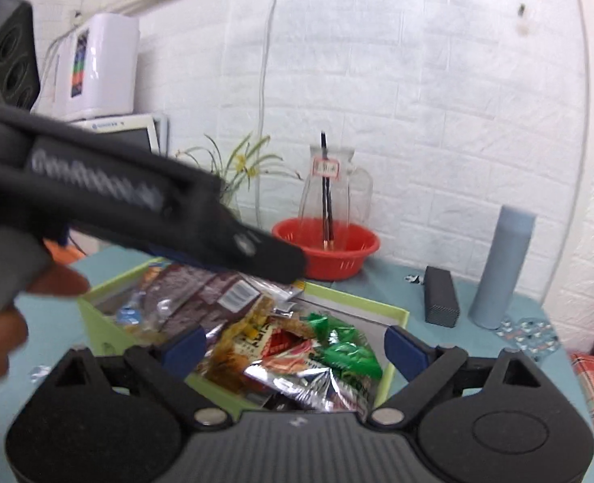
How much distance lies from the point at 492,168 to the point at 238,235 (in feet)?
1.749

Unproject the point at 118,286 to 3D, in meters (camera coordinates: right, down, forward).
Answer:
(-0.187, 0.045, 0.273)

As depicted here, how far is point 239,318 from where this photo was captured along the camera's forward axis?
21.9 cm

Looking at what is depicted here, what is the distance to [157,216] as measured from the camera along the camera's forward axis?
70mm

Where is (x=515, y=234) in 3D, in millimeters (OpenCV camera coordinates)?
(298, -13, 334)

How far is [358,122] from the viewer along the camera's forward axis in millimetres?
537

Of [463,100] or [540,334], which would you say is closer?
[540,334]

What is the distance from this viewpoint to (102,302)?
10.05 inches

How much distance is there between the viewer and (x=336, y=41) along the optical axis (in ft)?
1.636

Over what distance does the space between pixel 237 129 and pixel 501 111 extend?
1.807 ft

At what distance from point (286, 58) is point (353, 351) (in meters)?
0.579

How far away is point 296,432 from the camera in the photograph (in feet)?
0.164

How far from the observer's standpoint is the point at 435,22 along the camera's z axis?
40.8 cm

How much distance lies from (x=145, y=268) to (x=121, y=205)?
278 millimetres

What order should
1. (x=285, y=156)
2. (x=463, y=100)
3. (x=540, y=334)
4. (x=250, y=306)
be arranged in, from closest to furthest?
(x=250, y=306)
(x=540, y=334)
(x=463, y=100)
(x=285, y=156)

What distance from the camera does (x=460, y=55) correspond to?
16.26 inches

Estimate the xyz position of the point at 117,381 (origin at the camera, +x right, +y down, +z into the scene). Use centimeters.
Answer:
(-5.5, 4.2, 7.3)

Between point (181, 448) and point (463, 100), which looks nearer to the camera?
point (181, 448)

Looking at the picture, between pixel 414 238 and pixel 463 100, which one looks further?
pixel 414 238

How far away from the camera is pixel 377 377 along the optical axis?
207mm

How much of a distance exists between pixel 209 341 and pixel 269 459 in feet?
0.566

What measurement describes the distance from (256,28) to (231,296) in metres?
0.611

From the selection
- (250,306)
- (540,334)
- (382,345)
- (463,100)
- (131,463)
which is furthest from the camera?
(463,100)
